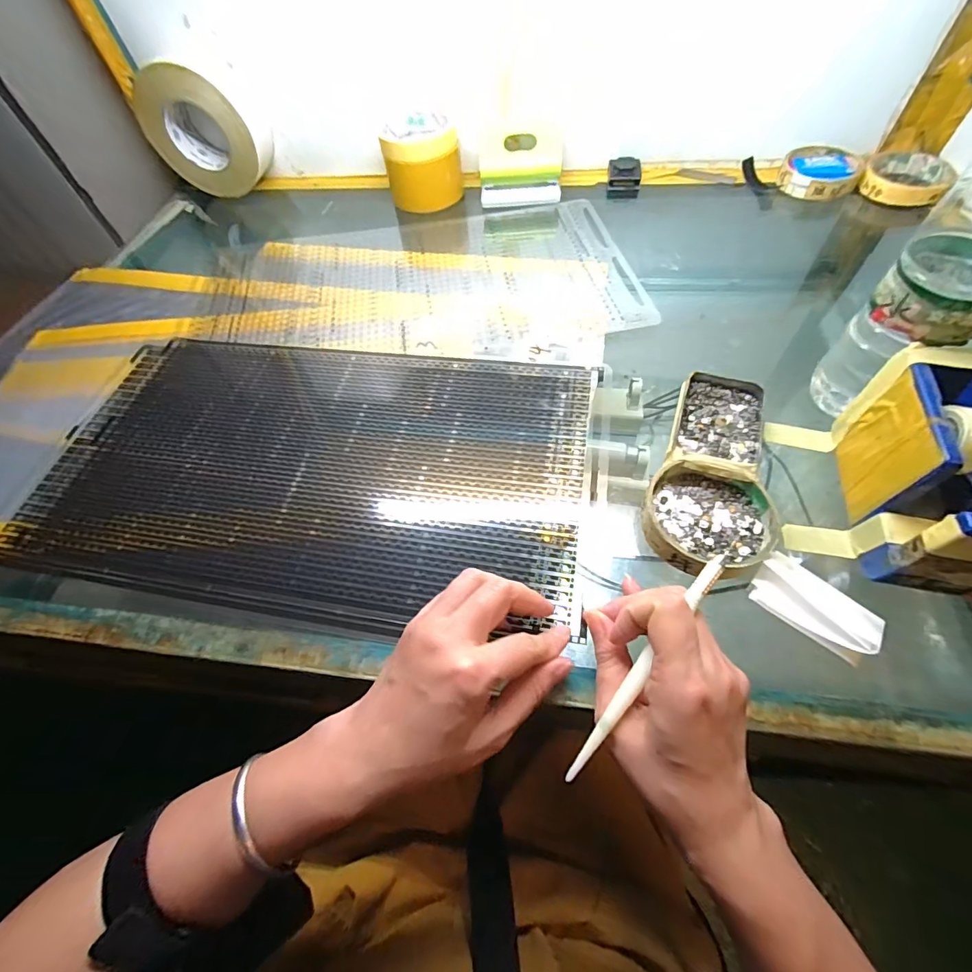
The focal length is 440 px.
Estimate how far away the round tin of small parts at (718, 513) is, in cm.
29.9
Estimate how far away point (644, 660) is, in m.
0.225
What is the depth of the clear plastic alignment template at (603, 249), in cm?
48.4
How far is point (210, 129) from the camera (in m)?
0.540
